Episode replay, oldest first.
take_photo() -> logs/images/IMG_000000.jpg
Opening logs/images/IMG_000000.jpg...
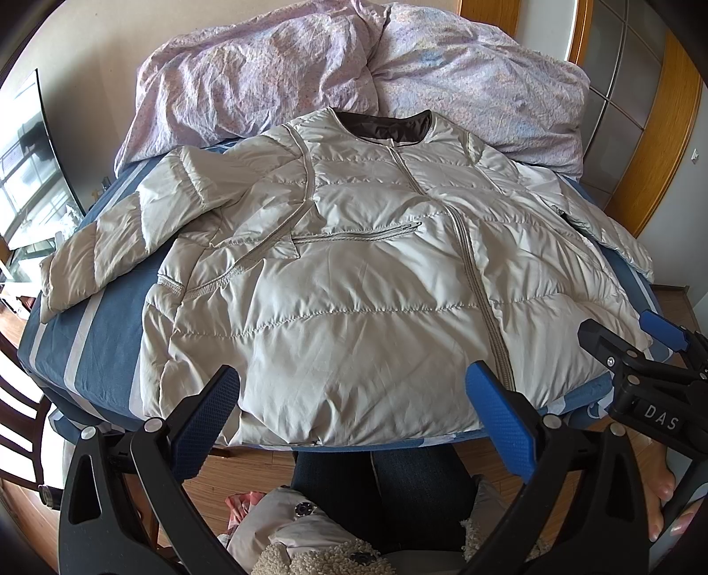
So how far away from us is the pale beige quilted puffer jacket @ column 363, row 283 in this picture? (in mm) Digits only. 207
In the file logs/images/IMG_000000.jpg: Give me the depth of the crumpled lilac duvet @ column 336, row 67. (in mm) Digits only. 398
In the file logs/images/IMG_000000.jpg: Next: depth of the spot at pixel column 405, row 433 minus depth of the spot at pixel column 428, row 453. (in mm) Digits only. -180
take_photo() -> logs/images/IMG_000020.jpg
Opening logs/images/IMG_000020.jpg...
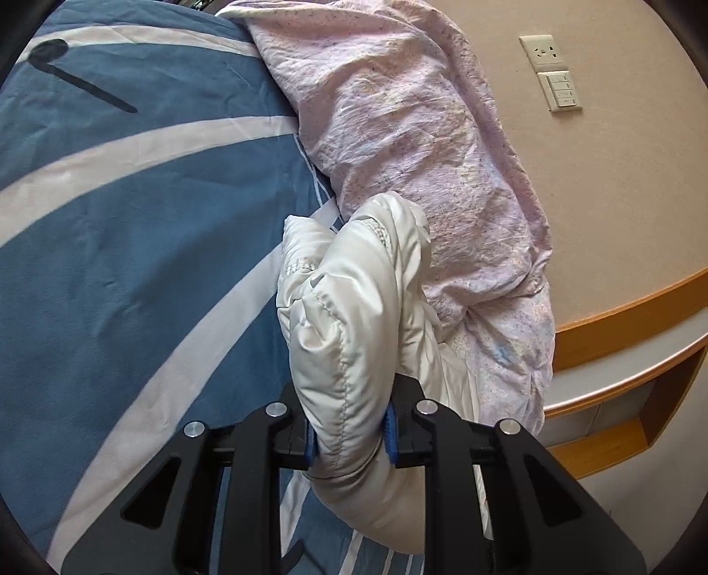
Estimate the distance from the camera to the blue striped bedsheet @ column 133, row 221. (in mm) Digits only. 111
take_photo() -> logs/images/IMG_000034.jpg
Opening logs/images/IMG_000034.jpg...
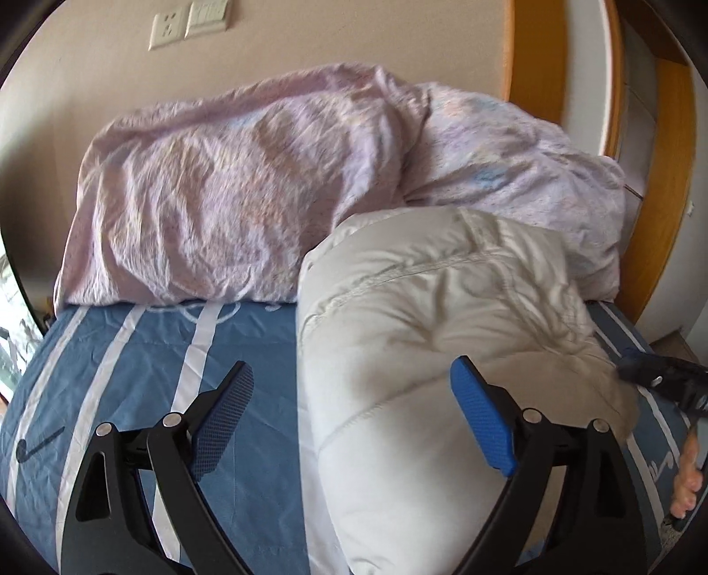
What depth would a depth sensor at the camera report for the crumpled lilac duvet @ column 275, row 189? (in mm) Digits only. 295
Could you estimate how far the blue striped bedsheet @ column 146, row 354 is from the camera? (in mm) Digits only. 258
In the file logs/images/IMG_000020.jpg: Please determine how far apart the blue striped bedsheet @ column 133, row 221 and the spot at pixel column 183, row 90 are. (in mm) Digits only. 129
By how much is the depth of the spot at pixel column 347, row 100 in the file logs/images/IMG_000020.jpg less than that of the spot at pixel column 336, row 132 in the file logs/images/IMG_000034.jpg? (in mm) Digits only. 42
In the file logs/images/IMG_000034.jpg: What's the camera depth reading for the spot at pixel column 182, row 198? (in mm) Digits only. 282
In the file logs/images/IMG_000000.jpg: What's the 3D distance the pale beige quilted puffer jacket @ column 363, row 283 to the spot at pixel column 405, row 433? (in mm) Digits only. 112
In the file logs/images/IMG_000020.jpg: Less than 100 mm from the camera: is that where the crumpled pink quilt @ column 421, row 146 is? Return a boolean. false
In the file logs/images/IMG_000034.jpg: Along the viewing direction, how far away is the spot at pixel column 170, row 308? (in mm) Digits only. 331
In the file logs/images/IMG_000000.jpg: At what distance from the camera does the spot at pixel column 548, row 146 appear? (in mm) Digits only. 464
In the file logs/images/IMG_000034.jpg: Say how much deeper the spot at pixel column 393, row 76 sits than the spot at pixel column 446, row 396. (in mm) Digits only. 183
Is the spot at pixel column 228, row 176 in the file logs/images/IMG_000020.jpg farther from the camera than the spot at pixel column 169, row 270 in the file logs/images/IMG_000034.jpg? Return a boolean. false
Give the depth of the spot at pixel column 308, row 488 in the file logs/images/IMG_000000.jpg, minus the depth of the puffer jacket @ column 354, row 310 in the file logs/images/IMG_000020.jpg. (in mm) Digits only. 218
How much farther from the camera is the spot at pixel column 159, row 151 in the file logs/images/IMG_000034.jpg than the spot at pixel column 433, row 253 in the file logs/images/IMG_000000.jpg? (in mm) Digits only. 56
